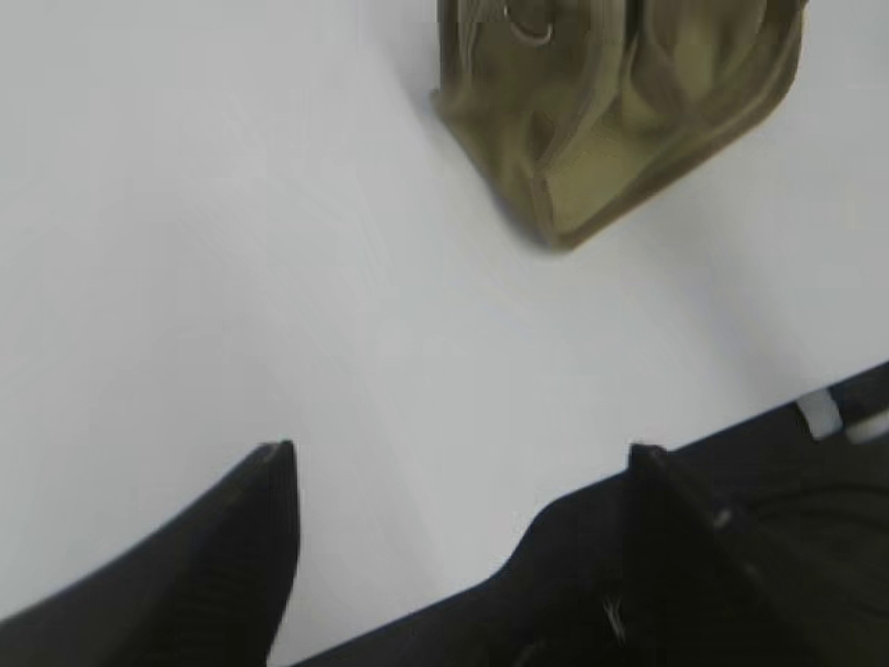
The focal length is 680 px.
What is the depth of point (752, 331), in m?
0.430
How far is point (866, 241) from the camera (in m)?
0.460
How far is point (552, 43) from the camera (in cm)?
36.3
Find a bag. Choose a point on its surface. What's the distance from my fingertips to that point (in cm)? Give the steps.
Where the fingertips would meet: at (457, 490), depth: about 12.0 cm
Bag: at (625, 111), depth: about 43.9 cm
Forward = object depth - fingertip depth = 43.9 - 12.0 = 31.9 cm
Right of the fingertips: about 11.3 cm
Down from the fingertips: about -15.9 cm
Straight-line distance = sqrt(forward^2 + right^2 + down^2) = sqrt(31.9^2 + 11.3^2 + (-15.9)^2) = 37.4 cm
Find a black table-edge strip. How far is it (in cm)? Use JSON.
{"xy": [757, 434], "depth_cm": 43.0}
